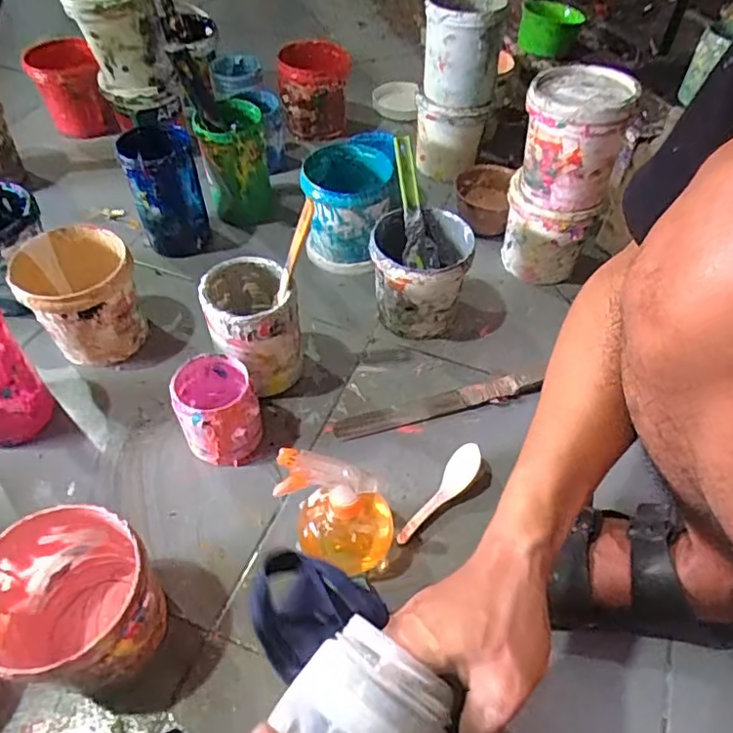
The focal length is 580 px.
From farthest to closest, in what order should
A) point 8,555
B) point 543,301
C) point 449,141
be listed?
point 449,141 → point 543,301 → point 8,555

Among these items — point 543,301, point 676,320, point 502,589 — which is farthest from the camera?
point 543,301

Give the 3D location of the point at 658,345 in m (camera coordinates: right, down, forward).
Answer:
(0.125, -0.009, 0.244)

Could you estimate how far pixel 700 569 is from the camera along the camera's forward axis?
1.486ft

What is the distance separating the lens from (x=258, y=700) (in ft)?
1.593

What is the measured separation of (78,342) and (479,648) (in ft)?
1.947

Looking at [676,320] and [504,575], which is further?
[504,575]

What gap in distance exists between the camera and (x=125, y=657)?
500 millimetres

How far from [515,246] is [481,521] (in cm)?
39.4

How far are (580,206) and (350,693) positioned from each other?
0.628 m

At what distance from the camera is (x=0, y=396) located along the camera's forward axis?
60.5 cm

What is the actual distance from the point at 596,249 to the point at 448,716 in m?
0.758

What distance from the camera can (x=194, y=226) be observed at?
2.858 ft

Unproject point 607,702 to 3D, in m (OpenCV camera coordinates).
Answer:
(0.213, 0.297, 0.495)

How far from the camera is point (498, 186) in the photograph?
39.99 inches

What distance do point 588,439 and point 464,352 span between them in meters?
0.390

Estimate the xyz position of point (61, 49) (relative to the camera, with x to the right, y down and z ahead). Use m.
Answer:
(-0.478, -0.498, 0.939)

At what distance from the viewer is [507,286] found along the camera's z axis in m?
0.826

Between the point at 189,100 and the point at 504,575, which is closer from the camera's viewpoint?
the point at 504,575

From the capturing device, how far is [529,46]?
3.343ft

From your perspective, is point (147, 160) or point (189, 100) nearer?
point (147, 160)

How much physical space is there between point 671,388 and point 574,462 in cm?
10.0

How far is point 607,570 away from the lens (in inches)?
19.90
